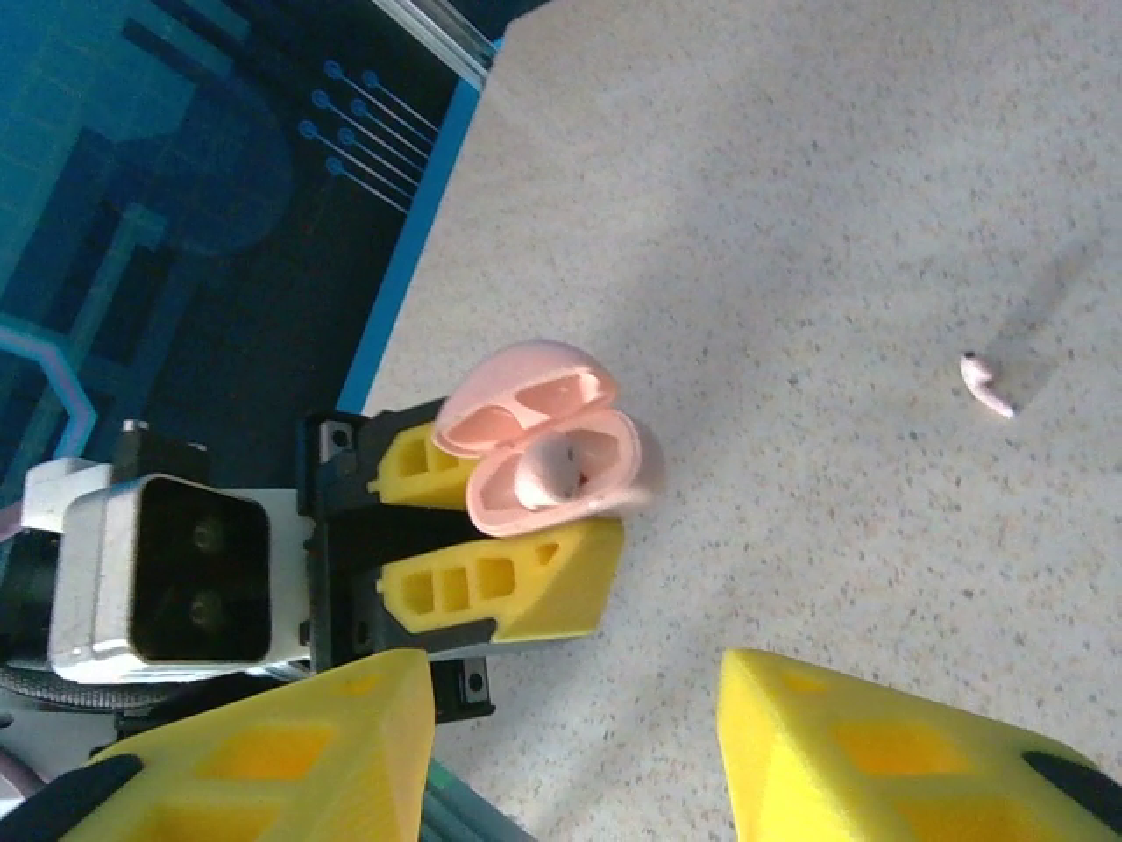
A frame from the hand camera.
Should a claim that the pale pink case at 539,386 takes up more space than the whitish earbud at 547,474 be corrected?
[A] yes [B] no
B
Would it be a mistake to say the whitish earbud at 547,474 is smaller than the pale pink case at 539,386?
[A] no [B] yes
A
